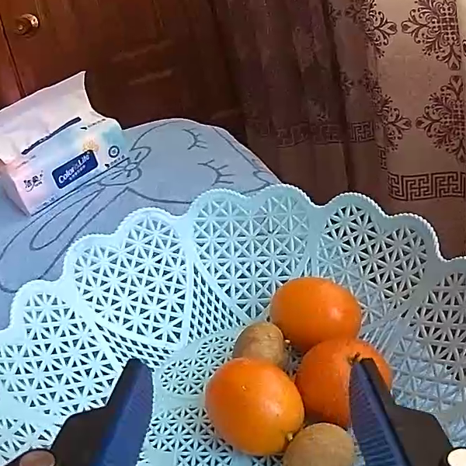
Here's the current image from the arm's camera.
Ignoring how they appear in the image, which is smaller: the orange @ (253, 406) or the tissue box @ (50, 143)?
orange
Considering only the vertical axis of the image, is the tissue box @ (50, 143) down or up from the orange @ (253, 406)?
up
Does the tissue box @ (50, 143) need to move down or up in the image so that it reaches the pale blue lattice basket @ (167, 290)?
down
